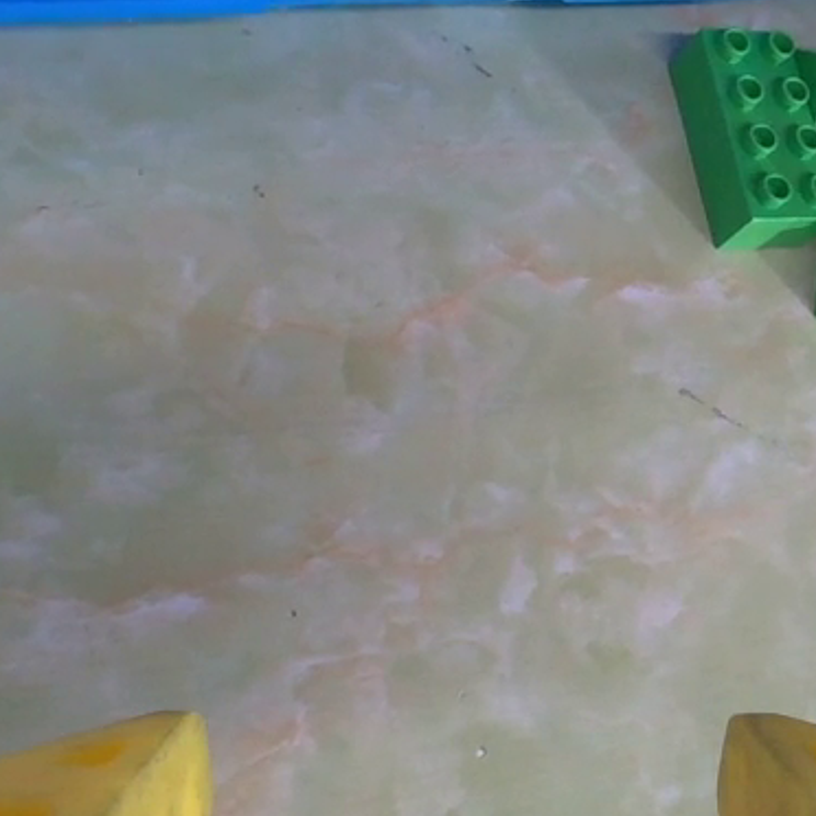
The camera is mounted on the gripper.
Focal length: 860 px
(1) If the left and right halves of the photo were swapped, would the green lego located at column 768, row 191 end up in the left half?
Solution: yes
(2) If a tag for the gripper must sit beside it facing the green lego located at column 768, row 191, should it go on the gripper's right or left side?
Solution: right
